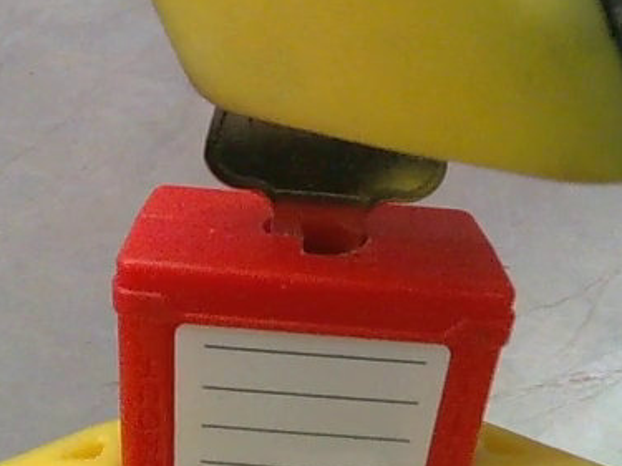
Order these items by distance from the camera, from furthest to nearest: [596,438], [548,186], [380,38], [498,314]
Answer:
1. [548,186]
2. [596,438]
3. [498,314]
4. [380,38]

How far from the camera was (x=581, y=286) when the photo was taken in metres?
0.26

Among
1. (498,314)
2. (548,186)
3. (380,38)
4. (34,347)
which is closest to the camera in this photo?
(380,38)

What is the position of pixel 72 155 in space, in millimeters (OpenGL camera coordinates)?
(-113, 37, -302)

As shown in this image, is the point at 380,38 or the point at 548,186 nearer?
the point at 380,38

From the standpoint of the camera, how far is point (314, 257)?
63mm

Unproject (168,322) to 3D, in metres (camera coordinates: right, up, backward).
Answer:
(-0.013, -0.008, -0.060)

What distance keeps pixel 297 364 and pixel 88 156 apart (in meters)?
0.27

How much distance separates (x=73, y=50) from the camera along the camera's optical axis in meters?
0.34

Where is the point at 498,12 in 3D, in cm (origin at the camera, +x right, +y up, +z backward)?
(1.0, 1.1, -3.3)

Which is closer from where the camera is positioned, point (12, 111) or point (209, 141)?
point (209, 141)

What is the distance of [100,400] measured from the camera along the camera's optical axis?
0.24 metres

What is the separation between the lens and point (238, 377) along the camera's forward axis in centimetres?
6.2

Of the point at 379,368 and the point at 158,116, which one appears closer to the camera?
the point at 379,368

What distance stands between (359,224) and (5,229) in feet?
0.83

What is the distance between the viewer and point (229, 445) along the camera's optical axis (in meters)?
0.07

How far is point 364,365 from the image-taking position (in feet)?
0.20

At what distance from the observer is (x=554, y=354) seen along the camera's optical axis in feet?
0.80

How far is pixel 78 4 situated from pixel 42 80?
0.06 m

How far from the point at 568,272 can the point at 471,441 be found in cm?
21.1

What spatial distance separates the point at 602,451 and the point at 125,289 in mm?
212

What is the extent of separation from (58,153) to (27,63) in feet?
0.23

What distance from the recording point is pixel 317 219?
6.8 cm
